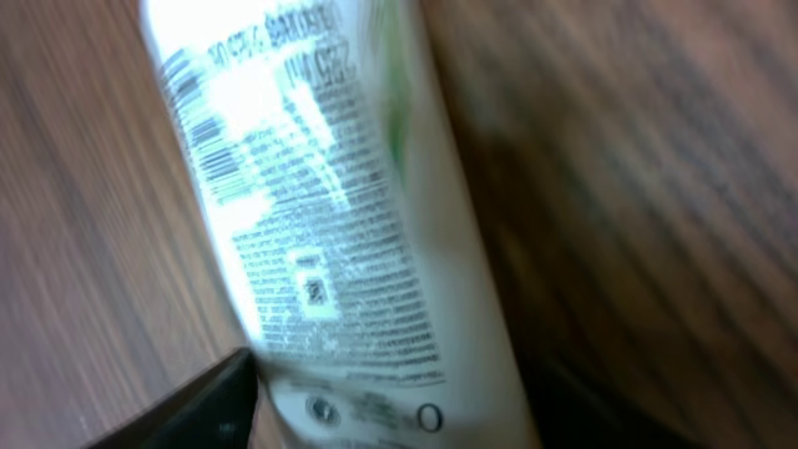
the white tube z-depth: 6.4 cm
the white tube left-right offset from the gripper axis: 1.4 cm to the left
vertical error from the gripper axis to the white tube, wrist view: 6.3 cm up
